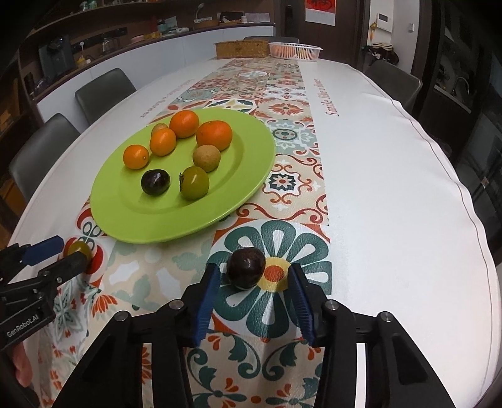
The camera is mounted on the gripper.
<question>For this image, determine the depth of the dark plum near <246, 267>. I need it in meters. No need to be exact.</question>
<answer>0.12 m.</answer>
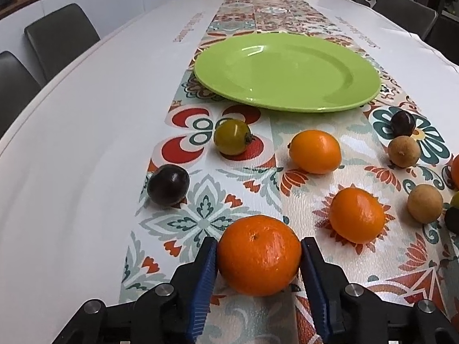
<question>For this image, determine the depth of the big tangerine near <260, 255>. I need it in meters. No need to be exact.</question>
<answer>0.10 m.</answer>
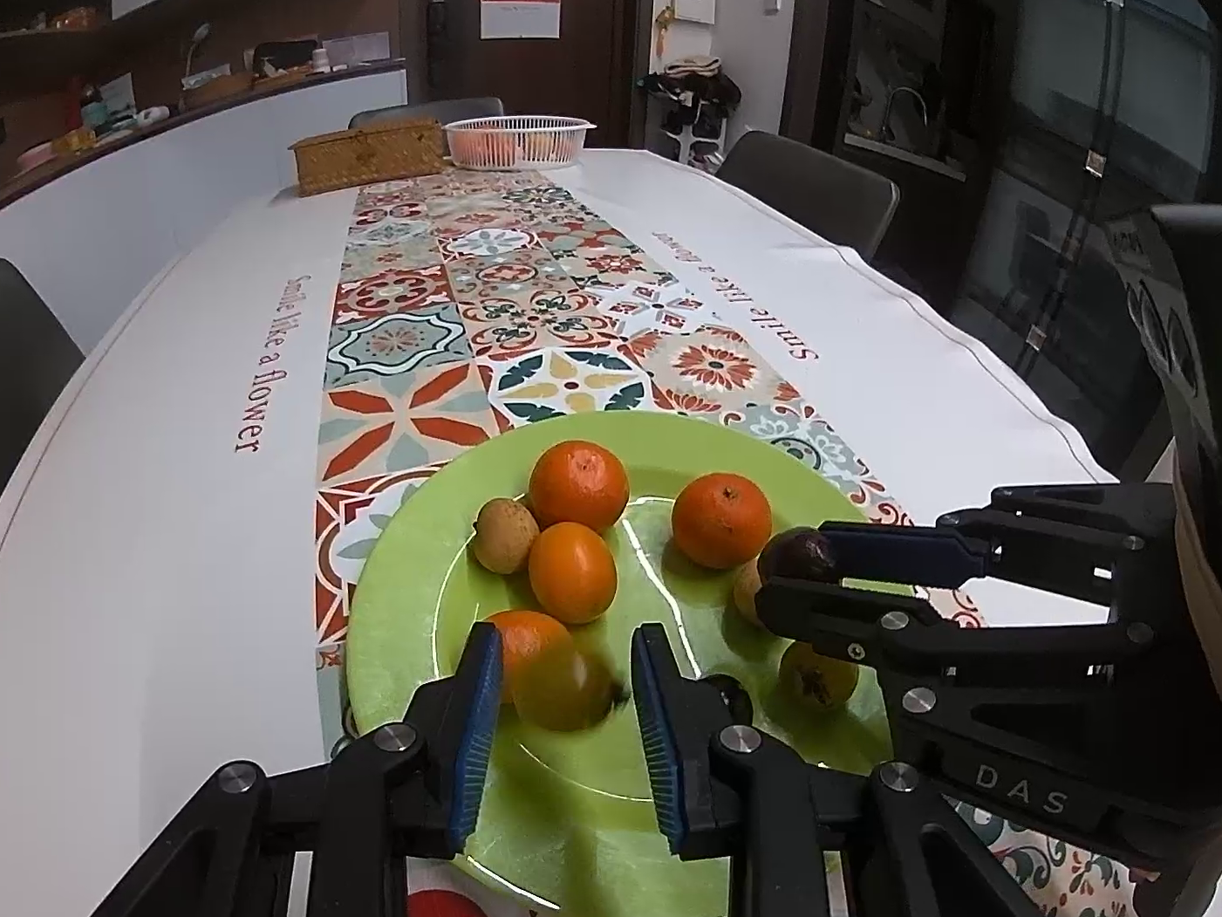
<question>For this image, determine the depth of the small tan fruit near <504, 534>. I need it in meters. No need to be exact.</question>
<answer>0.20 m.</answer>
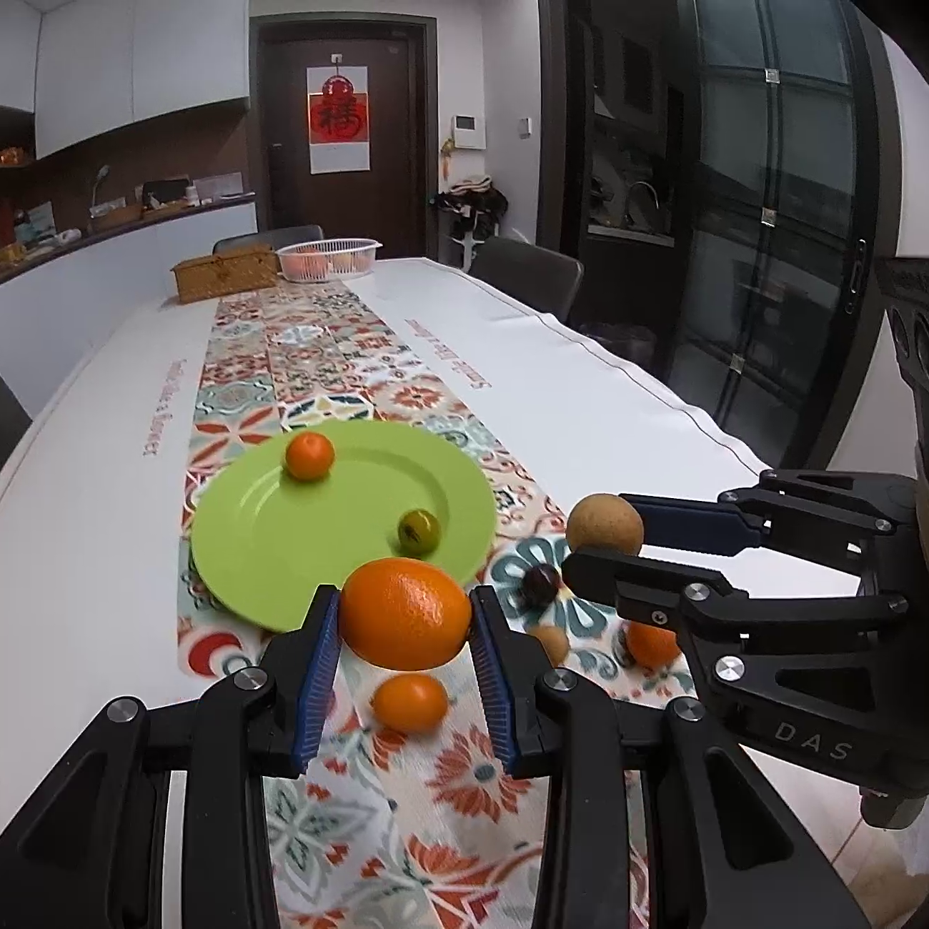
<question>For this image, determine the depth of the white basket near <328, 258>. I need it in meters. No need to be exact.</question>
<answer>0.95 m.</answer>
